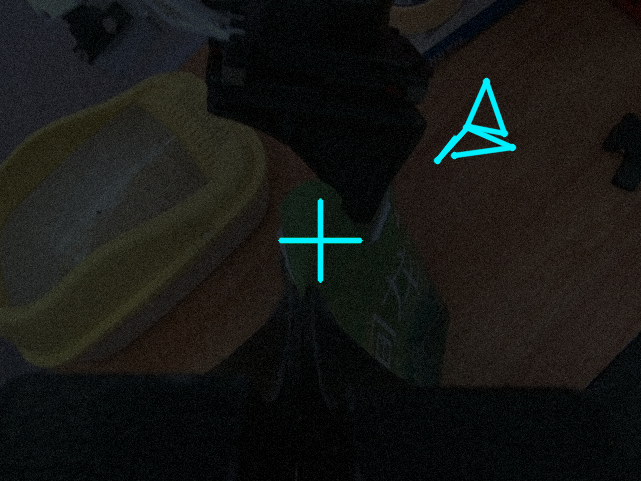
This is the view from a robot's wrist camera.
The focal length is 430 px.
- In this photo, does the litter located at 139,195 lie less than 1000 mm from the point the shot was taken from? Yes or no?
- Yes.
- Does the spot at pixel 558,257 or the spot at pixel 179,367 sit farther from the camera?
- The spot at pixel 179,367.
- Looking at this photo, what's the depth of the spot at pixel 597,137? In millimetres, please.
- 444 mm.
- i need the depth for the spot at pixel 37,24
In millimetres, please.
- 578 mm.
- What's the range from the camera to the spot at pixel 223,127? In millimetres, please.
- 488 mm.
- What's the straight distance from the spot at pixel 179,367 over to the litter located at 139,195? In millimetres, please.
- 259 mm.
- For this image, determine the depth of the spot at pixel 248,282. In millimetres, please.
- 508 mm.
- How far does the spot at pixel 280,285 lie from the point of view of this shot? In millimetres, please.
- 494 mm.
